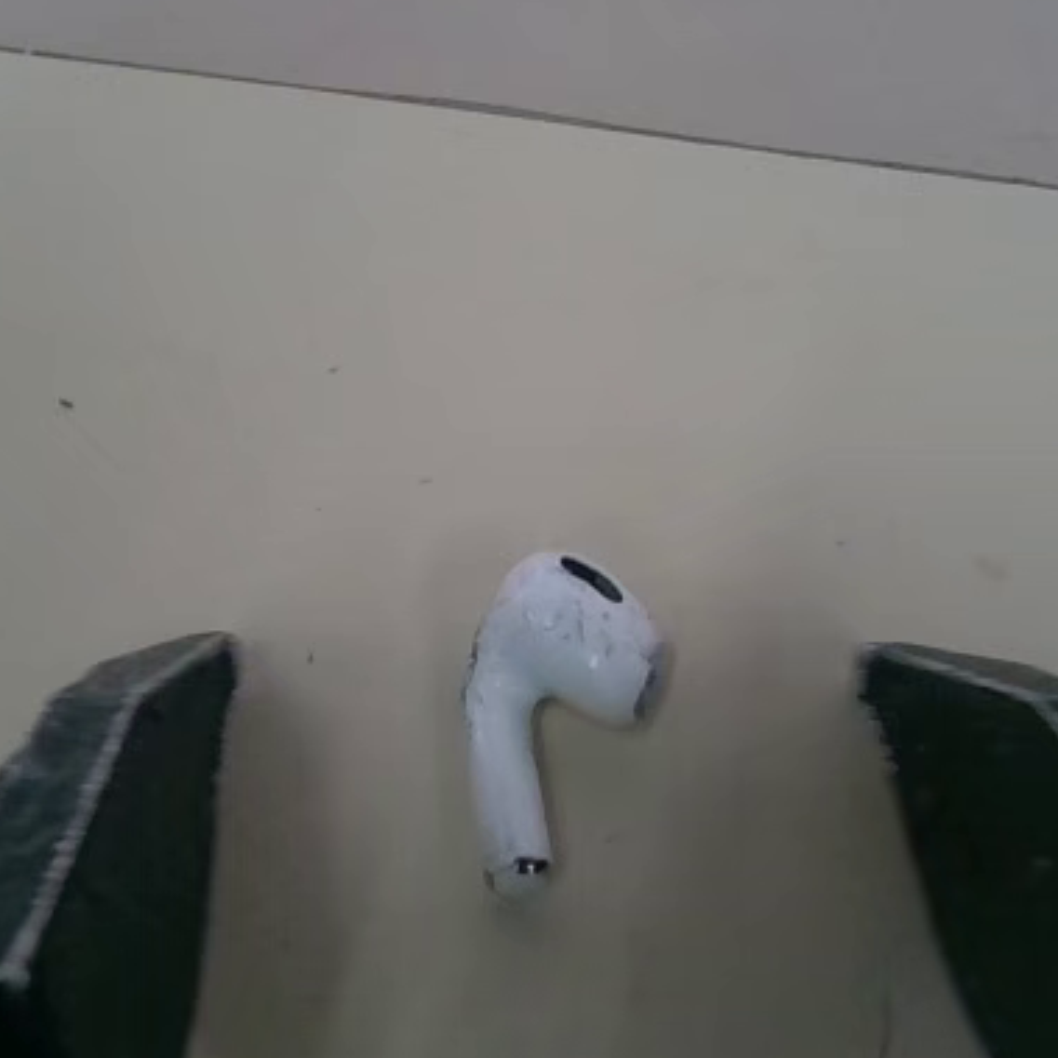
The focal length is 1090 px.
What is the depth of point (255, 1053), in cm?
9.0
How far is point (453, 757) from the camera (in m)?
0.100
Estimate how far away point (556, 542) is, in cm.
10.9
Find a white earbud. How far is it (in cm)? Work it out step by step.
Position in the image: (554, 671)
Endpoints: (475, 808), (616, 580)
Apparent span = √((616 − 475)² + (808 − 580)²) = 268 px
Physical span ≈ 2.4 cm
Depth = focal length × physical span / apparent span = 1090 × 2.4 / 268 = 9.8 cm
